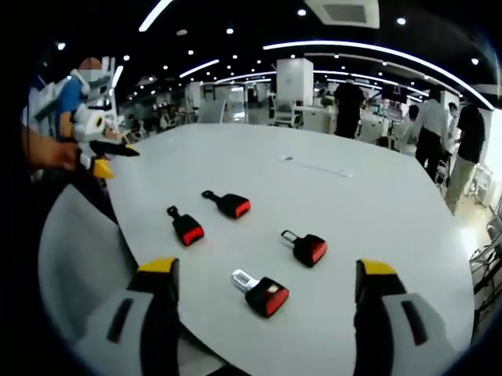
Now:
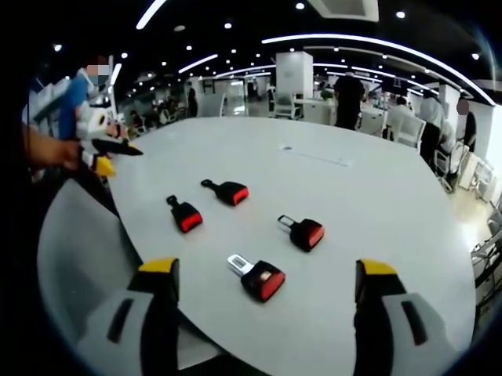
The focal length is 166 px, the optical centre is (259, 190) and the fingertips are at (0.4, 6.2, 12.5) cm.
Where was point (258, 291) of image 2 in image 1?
[262, 307]
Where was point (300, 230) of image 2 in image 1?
[303, 246]
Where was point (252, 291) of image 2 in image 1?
[256, 306]
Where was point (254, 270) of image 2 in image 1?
[258, 286]
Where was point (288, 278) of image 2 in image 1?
[291, 294]
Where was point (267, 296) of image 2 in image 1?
[272, 312]
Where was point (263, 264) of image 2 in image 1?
[267, 280]
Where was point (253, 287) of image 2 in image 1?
[257, 302]
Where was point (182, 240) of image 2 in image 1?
[184, 253]
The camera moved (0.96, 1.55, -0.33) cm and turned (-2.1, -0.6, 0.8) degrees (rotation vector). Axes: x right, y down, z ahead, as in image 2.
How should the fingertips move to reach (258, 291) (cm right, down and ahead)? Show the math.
In image 1: (262, 307)
Lens distortion: too large to triangulate
Estimated depth: about 18.2 cm
Right of the camera: about -0.1 cm
Down from the camera: about 12.9 cm
From the fingertips = (right, down, depth) - fingertips = (-0.1, 12.9, 18.2) - (0.4, 6.2, 12.5) = (-0.5, 6.7, 5.7) cm
Between the fingers? no
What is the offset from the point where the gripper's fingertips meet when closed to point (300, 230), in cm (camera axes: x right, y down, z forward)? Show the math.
In image 1: (303, 246)
Lens distortion: small
With the camera's turn undone = (303, 246) rotated by (2.1, 0.6, -0.8) degrees = (305, 239)
Disparity in y = 239 - 230 = 9 px, too small to triangulate
Estimated depth: about 26.6 cm
Right of the camera: about 6.8 cm
Down from the camera: about 6.8 cm
From the fingertips = (right, down, depth) - fingertips = (6.8, 6.8, 26.6) - (0.4, 6.2, 12.5) = (6.4, 0.6, 14.1) cm
Between the fingers? no
